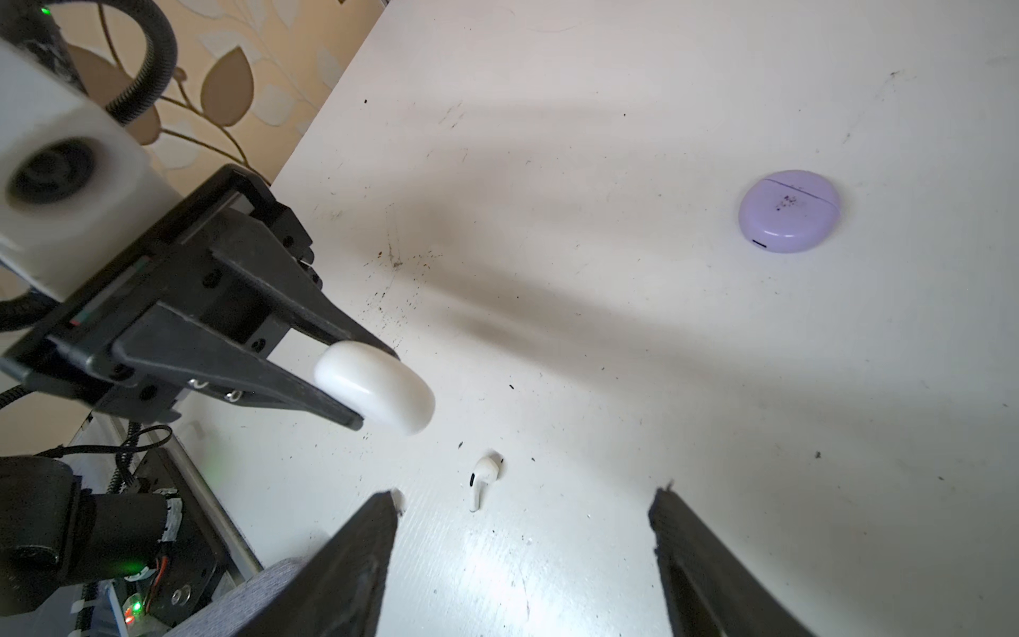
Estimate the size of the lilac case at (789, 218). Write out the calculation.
Real span ≈ 4.7 cm
Endpoints: (789, 171), (789, 252)
Span in the image = 252 - 171 = 81 px
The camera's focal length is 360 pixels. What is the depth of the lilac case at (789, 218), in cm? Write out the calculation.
Depth = focal length * real span / span in the image = 360 * 4.7 / 81 = 20.9 cm
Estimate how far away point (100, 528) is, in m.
0.289
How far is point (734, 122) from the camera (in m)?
0.266
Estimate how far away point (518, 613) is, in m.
0.207
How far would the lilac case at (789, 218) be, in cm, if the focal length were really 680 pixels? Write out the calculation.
Depth = focal length * real span / span in the image = 680 * 4.7 / 81 = 39.5 cm
